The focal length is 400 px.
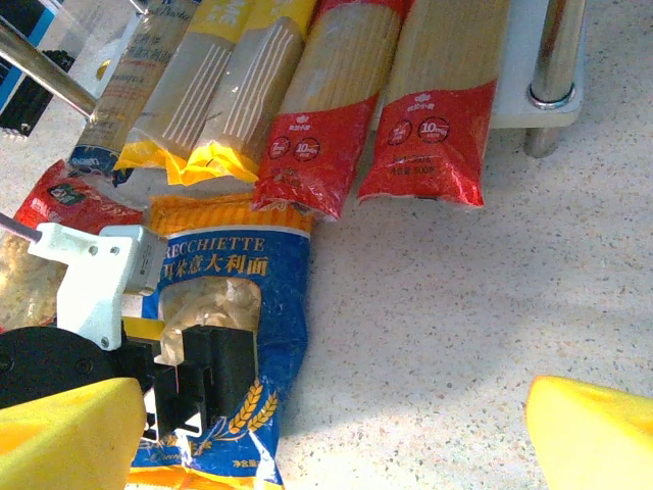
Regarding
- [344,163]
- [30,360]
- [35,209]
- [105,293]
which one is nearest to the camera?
[30,360]

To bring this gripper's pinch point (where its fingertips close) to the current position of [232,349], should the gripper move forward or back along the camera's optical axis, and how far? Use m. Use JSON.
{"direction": "forward", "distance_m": 0.167}

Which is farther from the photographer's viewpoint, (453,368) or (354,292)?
(354,292)

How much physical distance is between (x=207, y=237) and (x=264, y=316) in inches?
3.36

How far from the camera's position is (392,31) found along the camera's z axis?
324mm

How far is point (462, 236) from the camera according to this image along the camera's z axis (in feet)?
1.08

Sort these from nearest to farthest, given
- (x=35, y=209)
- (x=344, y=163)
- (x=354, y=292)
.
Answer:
(x=344, y=163)
(x=354, y=292)
(x=35, y=209)

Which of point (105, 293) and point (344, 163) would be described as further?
point (344, 163)

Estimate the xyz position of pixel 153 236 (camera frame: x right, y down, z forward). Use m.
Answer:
(-0.114, -0.008, 0.261)

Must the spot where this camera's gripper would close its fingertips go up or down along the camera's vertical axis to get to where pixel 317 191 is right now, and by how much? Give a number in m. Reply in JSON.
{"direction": "up", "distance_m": 0.076}

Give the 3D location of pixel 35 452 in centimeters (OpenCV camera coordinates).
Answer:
(-4.5, 3.1, 6.1)

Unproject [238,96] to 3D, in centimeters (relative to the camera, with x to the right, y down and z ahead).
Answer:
(-7.2, -12.2, 31.8)

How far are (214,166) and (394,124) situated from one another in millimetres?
150

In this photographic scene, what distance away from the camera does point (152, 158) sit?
352 millimetres

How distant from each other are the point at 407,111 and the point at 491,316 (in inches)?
6.43

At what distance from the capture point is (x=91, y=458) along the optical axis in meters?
0.07

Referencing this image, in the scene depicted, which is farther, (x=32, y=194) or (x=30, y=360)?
(x=32, y=194)

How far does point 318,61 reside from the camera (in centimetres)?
32.3

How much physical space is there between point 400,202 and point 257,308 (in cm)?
15.6

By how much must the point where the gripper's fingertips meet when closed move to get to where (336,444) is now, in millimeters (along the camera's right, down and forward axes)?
(5, 115, 211)

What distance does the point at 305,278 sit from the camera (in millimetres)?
343

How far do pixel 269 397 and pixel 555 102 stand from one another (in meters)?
0.29

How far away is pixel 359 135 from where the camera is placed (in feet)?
0.98

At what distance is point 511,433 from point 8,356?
11.29 inches

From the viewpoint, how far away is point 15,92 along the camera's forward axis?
2.049 ft

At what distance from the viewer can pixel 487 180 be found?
0.34m

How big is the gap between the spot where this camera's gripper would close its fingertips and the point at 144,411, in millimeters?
46
